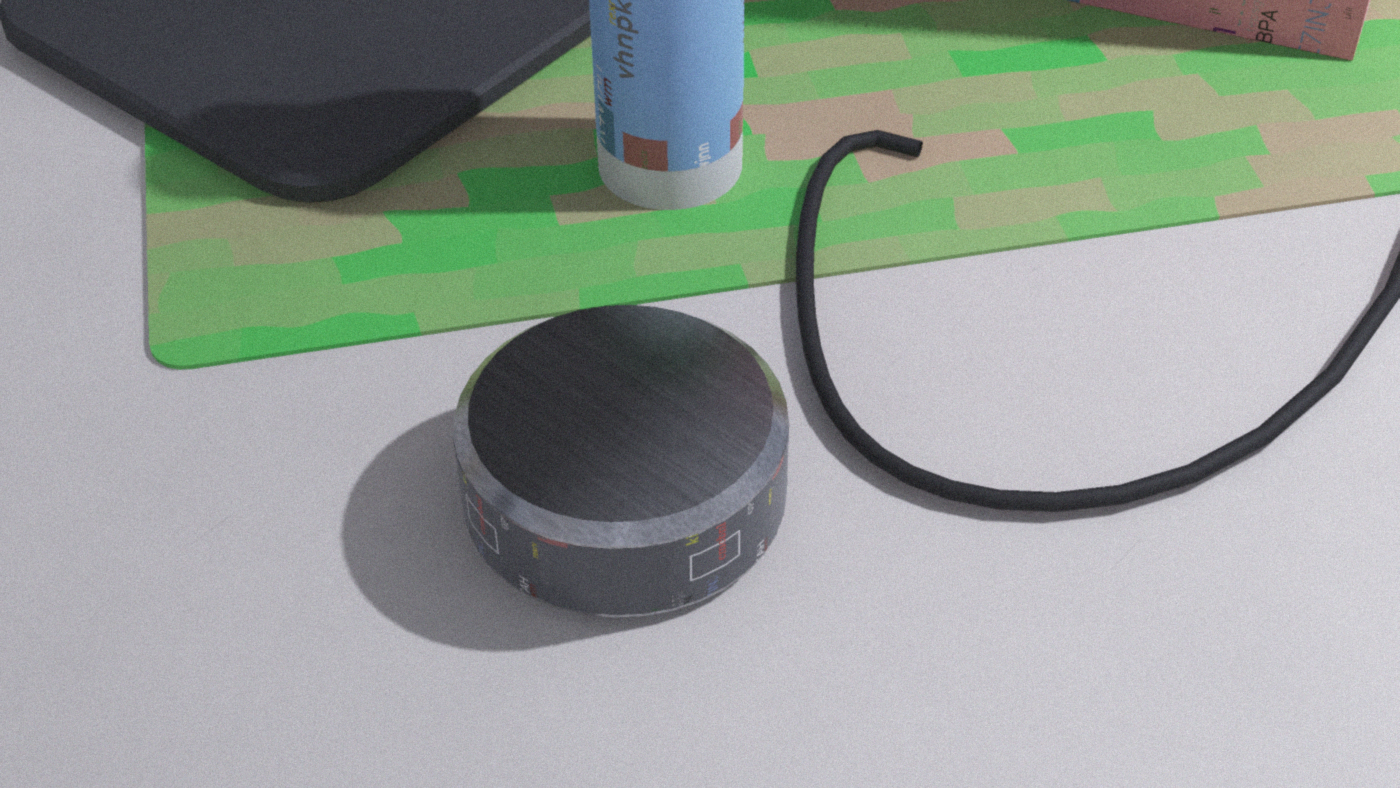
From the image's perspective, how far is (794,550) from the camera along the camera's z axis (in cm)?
52.0

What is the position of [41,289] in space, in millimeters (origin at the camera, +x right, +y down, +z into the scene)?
(-194, -31, 594)

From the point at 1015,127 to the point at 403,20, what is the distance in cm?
20.5

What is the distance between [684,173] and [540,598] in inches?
6.29

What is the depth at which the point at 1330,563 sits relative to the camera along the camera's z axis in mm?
516

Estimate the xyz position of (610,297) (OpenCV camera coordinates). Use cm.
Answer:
(-2.6, -2.8, 58.7)

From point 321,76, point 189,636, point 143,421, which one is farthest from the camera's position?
point 321,76

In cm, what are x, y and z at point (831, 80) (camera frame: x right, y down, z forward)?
(4.3, -10.3, 66.1)

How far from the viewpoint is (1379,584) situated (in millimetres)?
511

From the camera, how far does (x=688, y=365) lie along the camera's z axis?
1.701 feet

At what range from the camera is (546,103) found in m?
0.65

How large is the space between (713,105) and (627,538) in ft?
0.54

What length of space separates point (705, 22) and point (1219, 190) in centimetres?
17.1

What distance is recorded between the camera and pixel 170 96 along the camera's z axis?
2.102ft

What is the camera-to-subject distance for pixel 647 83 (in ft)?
1.91

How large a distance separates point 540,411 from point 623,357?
2.8cm

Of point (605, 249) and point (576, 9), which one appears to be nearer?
point (605, 249)

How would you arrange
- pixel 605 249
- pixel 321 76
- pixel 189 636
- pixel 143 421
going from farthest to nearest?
pixel 321 76, pixel 605 249, pixel 143 421, pixel 189 636

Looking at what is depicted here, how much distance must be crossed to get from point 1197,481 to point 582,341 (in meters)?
0.17

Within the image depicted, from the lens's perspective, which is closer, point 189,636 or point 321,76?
point 189,636

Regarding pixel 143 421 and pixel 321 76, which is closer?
pixel 143 421

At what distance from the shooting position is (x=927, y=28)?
2.236ft

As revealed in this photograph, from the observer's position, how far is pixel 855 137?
0.63m
